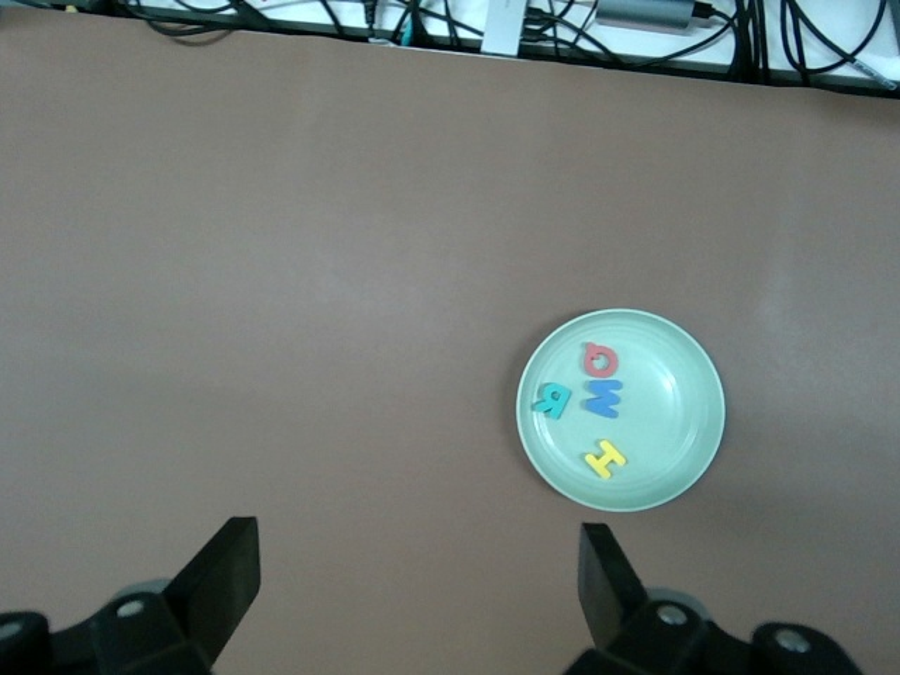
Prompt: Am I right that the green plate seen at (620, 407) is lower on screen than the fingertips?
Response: No.

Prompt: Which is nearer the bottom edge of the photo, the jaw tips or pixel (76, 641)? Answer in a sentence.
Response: Pixel (76, 641) is closer to the bottom edge than the jaw tips.

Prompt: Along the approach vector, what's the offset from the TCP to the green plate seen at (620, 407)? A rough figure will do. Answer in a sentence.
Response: Depth-wise, along the approach, the green plate lies in front of the fingers by 39cm.

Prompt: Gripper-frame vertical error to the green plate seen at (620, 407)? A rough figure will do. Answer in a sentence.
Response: For the arm to point straight at the green plate seen at (620, 407), its up/down shift in the gripper frame is 4cm down.

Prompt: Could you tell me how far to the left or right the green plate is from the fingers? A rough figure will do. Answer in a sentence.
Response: The left-right offset of the green plate with respect to the end effector is 18cm to the right.

